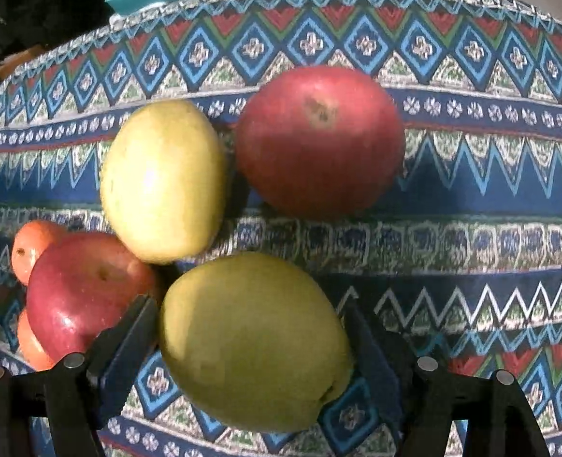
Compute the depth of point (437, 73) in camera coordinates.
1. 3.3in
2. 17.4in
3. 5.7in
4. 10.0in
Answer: 3
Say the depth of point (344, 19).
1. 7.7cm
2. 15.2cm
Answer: 2
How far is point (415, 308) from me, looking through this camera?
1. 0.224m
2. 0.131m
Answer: 2
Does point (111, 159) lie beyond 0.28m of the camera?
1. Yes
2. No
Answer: 2
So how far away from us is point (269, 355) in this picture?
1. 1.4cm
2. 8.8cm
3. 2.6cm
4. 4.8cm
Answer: 2
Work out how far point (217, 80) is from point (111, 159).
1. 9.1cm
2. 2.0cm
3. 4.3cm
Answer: 1
